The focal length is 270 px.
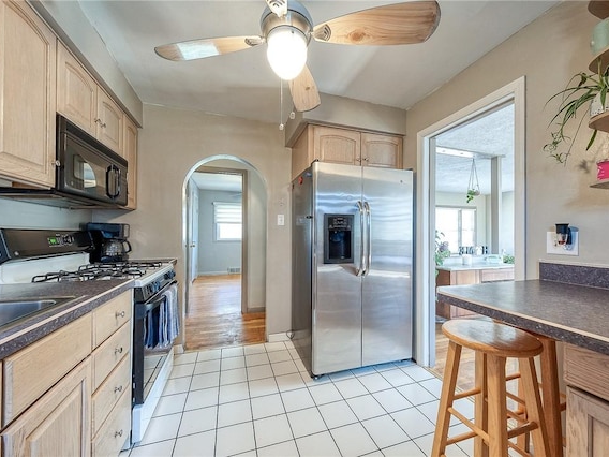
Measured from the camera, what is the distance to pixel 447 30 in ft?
5.02

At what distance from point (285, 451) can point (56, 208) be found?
2214 millimetres

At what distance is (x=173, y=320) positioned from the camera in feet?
6.42

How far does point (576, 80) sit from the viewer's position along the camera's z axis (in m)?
1.25

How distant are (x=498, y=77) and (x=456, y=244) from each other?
227 inches

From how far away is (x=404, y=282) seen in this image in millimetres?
2349

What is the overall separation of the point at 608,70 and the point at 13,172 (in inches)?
95.3

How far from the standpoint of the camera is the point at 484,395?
1.17 m

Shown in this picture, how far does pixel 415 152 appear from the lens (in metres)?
2.41

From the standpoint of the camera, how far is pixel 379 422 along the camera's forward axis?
1657 mm

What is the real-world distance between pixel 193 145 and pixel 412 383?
9.57 feet

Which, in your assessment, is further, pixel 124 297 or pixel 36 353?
pixel 124 297

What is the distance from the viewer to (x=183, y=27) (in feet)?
5.23

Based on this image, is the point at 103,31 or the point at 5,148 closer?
the point at 5,148

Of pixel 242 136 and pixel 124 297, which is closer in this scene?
pixel 124 297

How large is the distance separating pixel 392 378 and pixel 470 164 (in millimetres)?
3813

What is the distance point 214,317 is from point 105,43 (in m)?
3.13

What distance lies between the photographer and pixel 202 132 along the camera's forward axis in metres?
2.72

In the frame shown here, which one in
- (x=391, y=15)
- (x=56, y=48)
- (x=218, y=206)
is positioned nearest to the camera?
(x=391, y=15)

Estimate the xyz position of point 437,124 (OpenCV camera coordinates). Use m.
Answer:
(1.10, -0.85, 2.13)

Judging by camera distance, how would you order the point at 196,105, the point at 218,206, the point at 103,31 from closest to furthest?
the point at 103,31 → the point at 196,105 → the point at 218,206

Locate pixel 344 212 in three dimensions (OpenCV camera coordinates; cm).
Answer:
(34, -13, 219)

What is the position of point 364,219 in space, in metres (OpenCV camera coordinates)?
(0.50, -0.08, 2.19)
